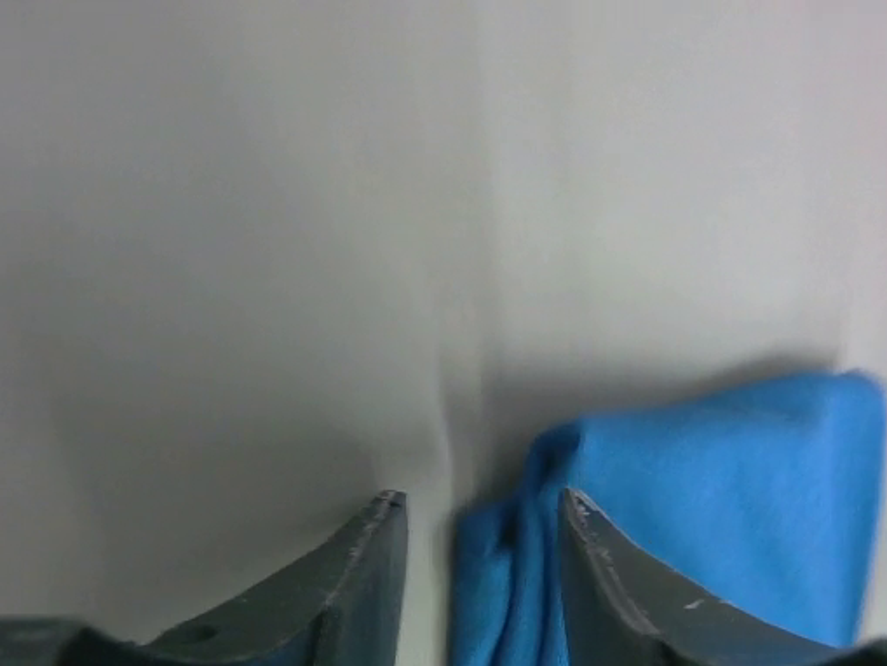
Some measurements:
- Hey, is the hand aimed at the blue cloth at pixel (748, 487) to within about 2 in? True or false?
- false
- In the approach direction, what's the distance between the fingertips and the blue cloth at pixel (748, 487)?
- roughly 1.6 in
